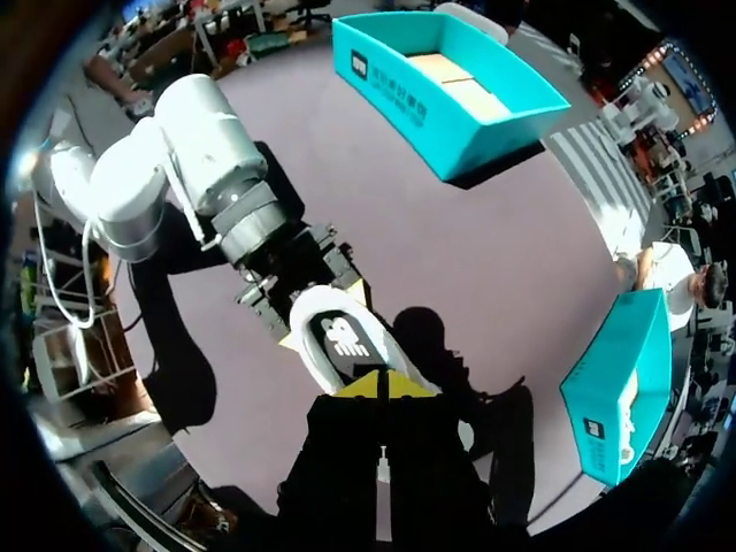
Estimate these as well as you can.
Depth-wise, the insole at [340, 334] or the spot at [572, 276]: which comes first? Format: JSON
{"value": "insole at [340, 334]"}

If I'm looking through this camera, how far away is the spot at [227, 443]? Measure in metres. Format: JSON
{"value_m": 0.254}

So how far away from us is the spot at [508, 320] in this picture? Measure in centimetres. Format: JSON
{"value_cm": 33.1}

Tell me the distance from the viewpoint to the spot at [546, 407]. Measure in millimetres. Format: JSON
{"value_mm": 319}

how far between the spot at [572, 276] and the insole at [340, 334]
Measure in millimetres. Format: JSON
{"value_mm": 422}

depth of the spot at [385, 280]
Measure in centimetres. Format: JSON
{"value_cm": 31.9}

